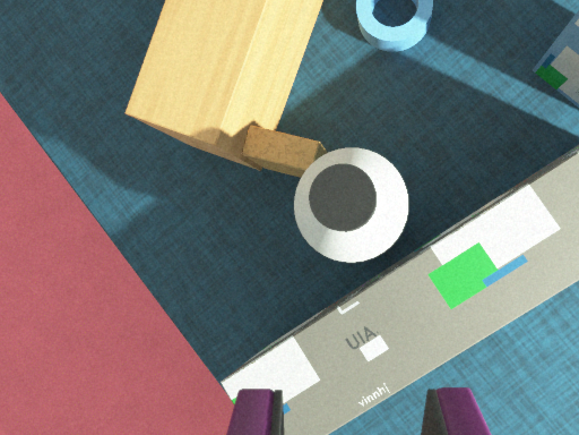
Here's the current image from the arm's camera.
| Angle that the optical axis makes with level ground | 78 degrees |
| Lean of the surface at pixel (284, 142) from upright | 90 degrees |
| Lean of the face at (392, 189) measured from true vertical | 32 degrees |
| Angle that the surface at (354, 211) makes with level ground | 0 degrees |
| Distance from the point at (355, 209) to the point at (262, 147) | 106 millimeters |
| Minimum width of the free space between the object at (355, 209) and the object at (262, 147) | 5 millimeters |
